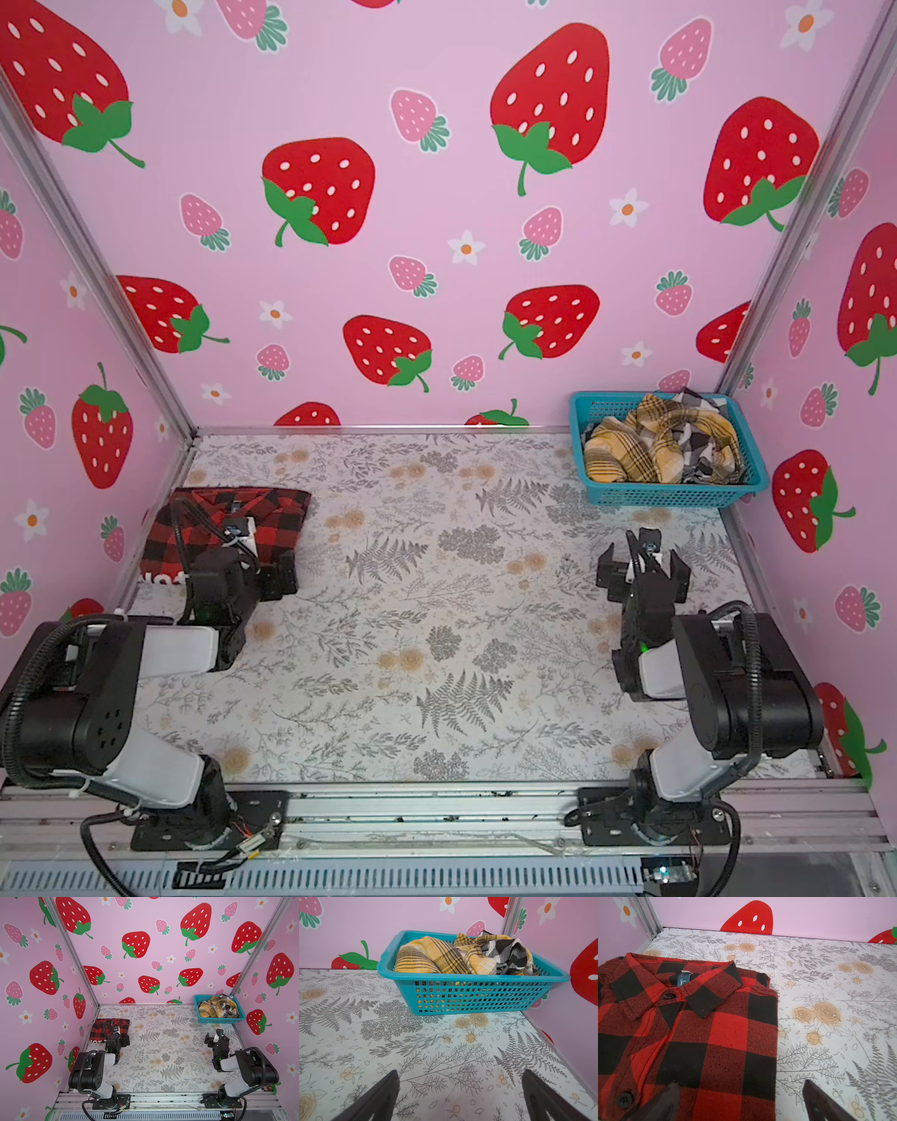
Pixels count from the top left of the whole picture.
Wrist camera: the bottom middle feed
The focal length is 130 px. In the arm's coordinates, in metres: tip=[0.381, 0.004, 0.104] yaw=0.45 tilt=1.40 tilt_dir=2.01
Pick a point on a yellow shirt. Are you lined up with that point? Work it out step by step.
Yellow shirt: pixel (431, 955)
Spot straight below the gripper: (449, 1117)
Gap right in the picture ~ -0.055 m
Gap up in the picture ~ 0.198 m
Picture right, in the arm's axes = (cos(yaw), sin(yaw)) = (cos(0.45), sin(0.45)) = (0.900, 0.435)
Picture up, in the arm's axes = (-sin(yaw), cos(yaw)) = (-0.435, 0.900)
Move = gap right * picture right + gap up * picture up = -0.055 * (0.900, 0.435) + 0.198 * (-0.435, 0.900) = (-0.136, 0.154) m
Target = tip + move = (0.381, 0.004) + (-0.136, 0.154) = (0.245, 0.158) m
Distance to move = sqrt((-0.136)**2 + 0.154**2) = 0.205 m
Lined up (within 0.02 m)? 0.205 >= 0.02, so no
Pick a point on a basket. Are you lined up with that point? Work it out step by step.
Basket: pixel (477, 998)
Spot straight below the gripper: (449, 1117)
Gap right in the picture ~ 0.039 m
Gap up in the picture ~ 0.159 m
Picture right, in the arm's axes = (cos(yaw), sin(yaw)) = (cos(0.45), sin(0.45)) = (0.900, 0.435)
Picture up, in the arm's axes = (-sin(yaw), cos(yaw)) = (-0.435, 0.900)
Move = gap right * picture right + gap up * picture up = 0.039 * (0.900, 0.435) + 0.159 * (-0.435, 0.900) = (-0.034, 0.160) m
Target = tip + move = (0.381, 0.004) + (-0.034, 0.160) = (0.347, 0.164) m
Distance to move = sqrt((-0.034)**2 + 0.160**2) = 0.164 m
Lined up (within 0.02 m)? 0.164 >= 0.02, so no
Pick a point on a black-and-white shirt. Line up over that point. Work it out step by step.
Black-and-white shirt: pixel (510, 953)
Spot straight below the gripper: (449, 1117)
Gap right in the picture ~ 0.093 m
Gap up in the picture ~ 0.201 m
Picture right, in the arm's axes = (cos(yaw), sin(yaw)) = (cos(0.45), sin(0.45)) = (0.900, 0.435)
Picture up, in the arm's axes = (-sin(yaw), cos(yaw)) = (-0.435, 0.900)
Move = gap right * picture right + gap up * picture up = 0.093 * (0.900, 0.435) + 0.201 * (-0.435, 0.900) = (-0.004, 0.221) m
Target = tip + move = (0.381, 0.004) + (-0.004, 0.221) = (0.377, 0.225) m
Distance to move = sqrt((-0.004)**2 + 0.221**2) = 0.221 m
Lined up before the move (within 0.02 m)? 0.221 >= 0.02, so no
